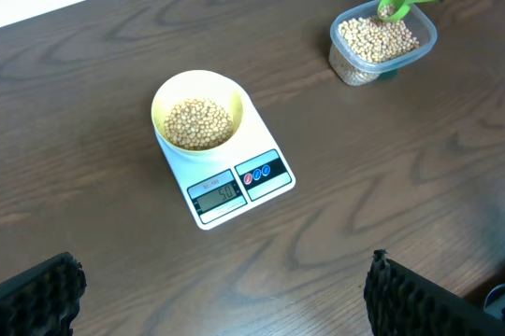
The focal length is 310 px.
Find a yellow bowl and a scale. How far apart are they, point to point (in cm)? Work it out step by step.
Yellow bowl: at (194, 84), depth ≈ 41.6 cm
Scale: at (232, 176), depth ≈ 42.3 cm
Gap in the image plane ≈ 13.7 cm
Depth gap = 42.3 − 41.6 = 0.7 cm
Total distance = √(gap in the image plane² + depth gap²) = √(13.7² + 0.7²) = 13.7 cm
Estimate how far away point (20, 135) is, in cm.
45.0
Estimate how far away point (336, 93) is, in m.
0.51
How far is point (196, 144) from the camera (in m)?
0.41
